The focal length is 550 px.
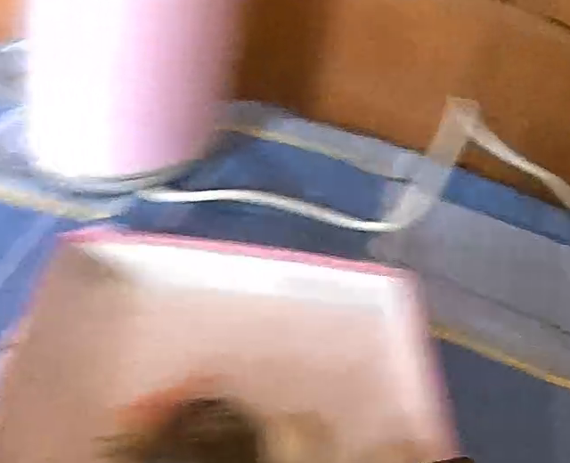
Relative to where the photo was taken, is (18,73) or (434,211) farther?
(18,73)

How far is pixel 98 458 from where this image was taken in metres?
0.205

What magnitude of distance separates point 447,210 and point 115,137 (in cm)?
24.3

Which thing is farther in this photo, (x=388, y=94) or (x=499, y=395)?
(x=388, y=94)

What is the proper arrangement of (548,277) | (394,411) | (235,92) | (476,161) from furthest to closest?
1. (235,92)
2. (476,161)
3. (548,277)
4. (394,411)

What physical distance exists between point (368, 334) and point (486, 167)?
0.249 meters

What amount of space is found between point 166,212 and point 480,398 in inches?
8.60

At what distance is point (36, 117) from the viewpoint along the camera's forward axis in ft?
1.089

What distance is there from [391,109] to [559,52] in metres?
0.152

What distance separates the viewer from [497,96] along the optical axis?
1.429 feet

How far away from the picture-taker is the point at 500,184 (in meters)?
0.444

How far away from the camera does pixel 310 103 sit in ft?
1.605

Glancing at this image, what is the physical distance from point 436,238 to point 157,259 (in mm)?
194

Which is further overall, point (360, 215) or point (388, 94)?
point (388, 94)

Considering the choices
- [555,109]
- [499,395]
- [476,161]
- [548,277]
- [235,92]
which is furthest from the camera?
[235,92]

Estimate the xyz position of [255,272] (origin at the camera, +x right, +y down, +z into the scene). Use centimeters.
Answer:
(-1.5, 2.1, 28.5)

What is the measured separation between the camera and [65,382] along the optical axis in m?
0.231

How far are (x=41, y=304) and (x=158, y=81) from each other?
15.1 cm

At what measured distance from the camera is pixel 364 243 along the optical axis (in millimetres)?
350

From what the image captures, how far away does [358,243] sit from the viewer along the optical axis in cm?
34.8

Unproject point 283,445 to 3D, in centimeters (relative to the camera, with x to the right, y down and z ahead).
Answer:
(-0.2, 8.2, 20.3)

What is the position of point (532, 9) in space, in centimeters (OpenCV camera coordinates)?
(18.1, -19.1, 38.8)

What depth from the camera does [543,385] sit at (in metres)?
0.283
